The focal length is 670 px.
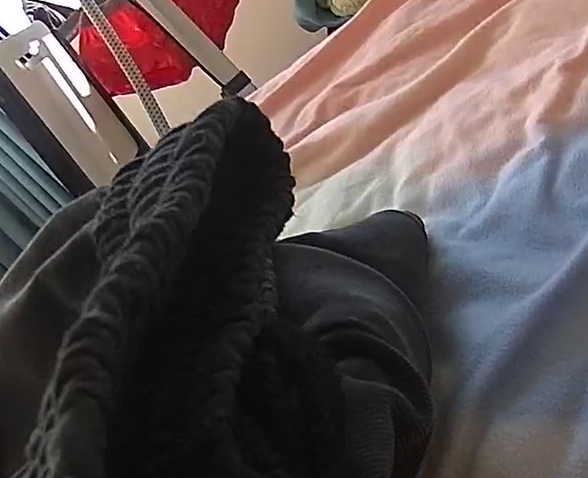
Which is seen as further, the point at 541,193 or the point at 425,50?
the point at 425,50

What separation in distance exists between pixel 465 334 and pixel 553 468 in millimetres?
72

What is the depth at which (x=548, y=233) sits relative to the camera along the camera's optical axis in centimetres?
25.0

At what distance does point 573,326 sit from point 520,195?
0.089 meters

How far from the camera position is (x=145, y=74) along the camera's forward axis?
54.31 inches

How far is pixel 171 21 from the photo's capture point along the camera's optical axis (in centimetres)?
113.5

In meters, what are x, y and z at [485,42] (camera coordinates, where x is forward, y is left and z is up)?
(0.417, -0.127, 0.129)

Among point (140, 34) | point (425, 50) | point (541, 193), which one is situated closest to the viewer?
point (541, 193)

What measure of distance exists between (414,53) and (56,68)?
0.921 meters

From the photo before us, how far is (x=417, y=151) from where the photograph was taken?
1.230ft

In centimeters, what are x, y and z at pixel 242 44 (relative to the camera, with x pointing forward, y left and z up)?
(173.6, 12.5, 51.6)

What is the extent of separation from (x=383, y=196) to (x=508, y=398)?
0.188 metres

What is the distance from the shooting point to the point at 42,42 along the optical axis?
119.3 centimetres

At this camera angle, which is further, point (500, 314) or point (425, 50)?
point (425, 50)

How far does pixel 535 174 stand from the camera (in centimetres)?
28.3

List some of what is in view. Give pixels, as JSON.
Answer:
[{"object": "black cloth", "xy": [365, 313]}]

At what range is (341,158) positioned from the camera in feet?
1.439

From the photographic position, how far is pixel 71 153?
108.9 centimetres
